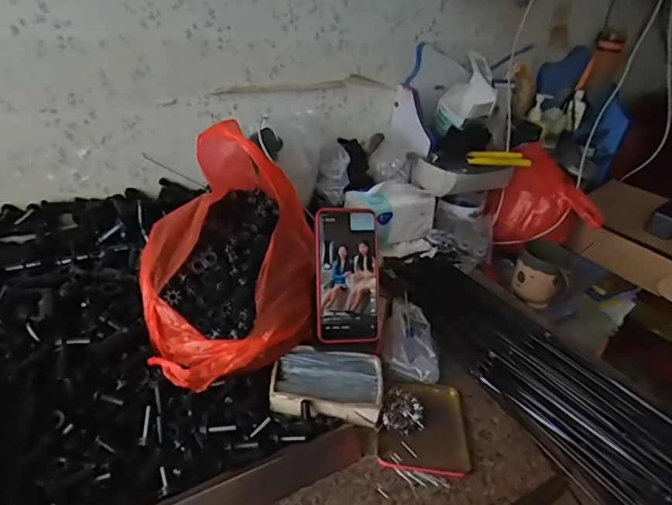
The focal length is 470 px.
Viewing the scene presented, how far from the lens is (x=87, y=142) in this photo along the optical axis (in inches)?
28.30

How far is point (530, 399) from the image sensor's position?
1.895 ft

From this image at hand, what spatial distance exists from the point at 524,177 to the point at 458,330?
42.4cm

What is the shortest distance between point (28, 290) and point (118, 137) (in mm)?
294

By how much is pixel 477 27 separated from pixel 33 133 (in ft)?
2.902

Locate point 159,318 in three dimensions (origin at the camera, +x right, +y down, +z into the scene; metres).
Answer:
(-0.198, 0.074, 0.527)

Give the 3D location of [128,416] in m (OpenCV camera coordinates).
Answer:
(-0.212, 0.168, 0.480)

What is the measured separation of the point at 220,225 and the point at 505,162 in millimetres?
608

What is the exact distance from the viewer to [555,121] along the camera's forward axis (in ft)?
3.902

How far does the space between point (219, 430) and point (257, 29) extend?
2.046 feet

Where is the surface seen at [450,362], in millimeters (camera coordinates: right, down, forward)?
(155, 149, 637)

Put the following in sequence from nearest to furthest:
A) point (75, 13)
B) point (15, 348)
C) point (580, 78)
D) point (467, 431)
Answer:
1. point (15, 348)
2. point (467, 431)
3. point (75, 13)
4. point (580, 78)

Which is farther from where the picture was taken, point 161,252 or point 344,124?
point 344,124

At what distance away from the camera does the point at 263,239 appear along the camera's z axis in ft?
1.992

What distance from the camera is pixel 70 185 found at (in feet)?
2.431

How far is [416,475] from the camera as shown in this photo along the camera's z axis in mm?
498

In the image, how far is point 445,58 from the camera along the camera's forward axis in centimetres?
100.4

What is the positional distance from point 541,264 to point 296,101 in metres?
0.534

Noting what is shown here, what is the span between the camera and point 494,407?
587 mm

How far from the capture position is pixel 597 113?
1201 mm

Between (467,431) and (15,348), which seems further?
(467,431)

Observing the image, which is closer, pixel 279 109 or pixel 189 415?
pixel 189 415

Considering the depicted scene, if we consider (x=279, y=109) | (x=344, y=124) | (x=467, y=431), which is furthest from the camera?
(x=344, y=124)
